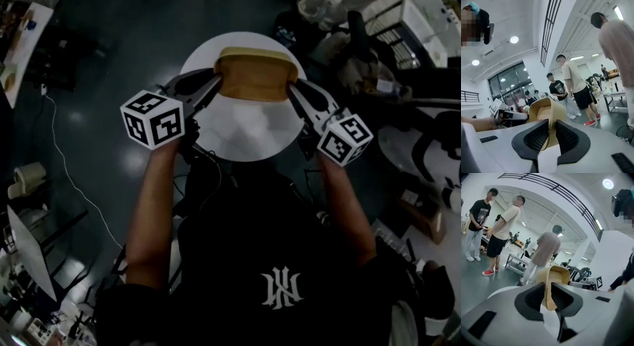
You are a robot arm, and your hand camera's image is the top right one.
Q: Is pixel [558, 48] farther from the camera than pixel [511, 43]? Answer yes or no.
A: No.
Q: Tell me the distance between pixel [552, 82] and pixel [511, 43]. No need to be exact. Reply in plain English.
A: About 13 feet, straight-line.
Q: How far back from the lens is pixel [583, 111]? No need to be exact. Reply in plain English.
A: Close to 5 feet.
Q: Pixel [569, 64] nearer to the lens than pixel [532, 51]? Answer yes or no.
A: Yes.
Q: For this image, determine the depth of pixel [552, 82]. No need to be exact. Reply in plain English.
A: Depth: 6 feet.
